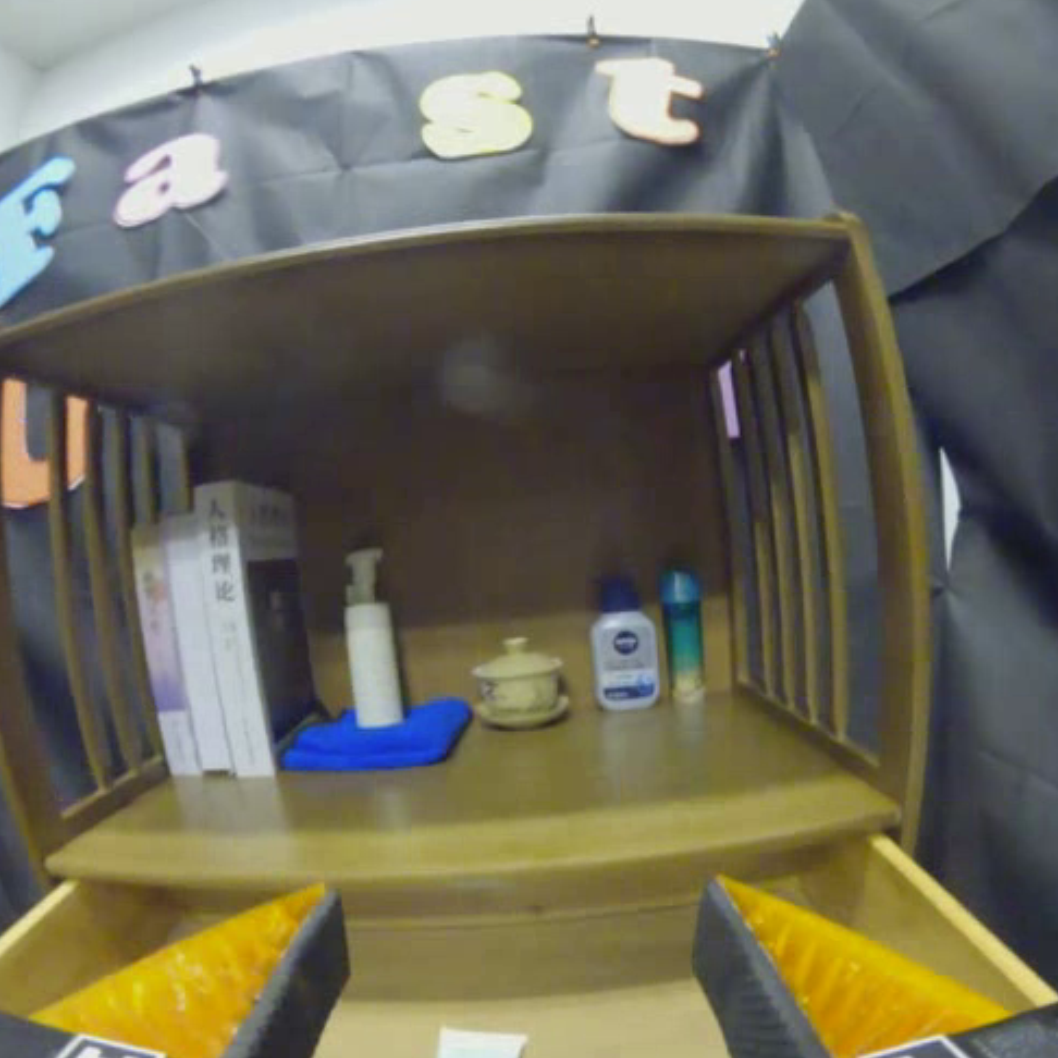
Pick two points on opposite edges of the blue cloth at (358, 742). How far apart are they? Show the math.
True size: about 15.7 cm
Edge pixels: (286, 754), (465, 726)
Size in pixels = sqrt((465 - 286)^2 + (754 - 726)^2) = 181 px
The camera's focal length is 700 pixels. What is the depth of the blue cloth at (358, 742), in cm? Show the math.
Depth = focal length * true size / size in pixels = 700 * 15.7 / 181 = 60.7 cm
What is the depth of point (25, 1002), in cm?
24.0
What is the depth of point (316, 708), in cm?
67.2
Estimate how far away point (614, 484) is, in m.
0.693
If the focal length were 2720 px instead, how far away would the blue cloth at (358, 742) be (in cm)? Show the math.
Depth = focal length * true size / size in pixels = 2720 * 15.7 / 181 = 235.9 cm
